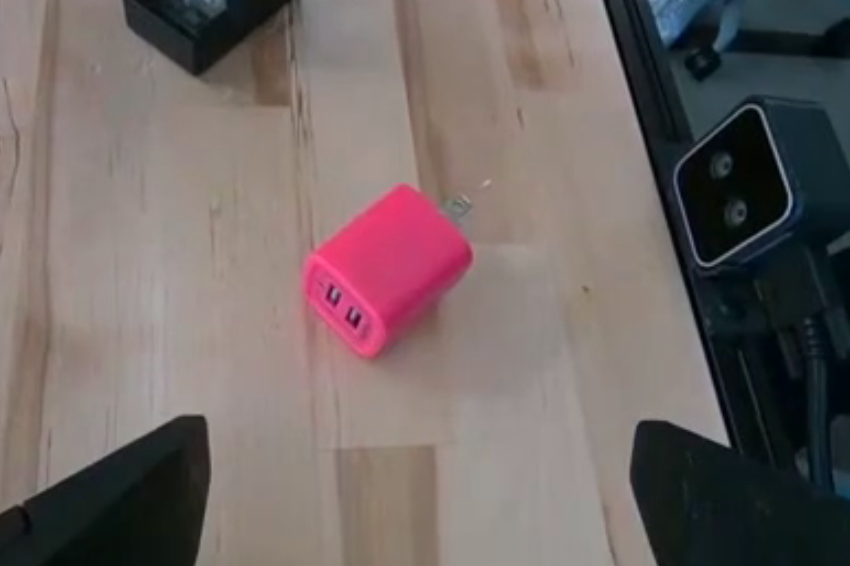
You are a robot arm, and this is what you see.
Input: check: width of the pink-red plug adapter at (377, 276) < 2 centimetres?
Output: no
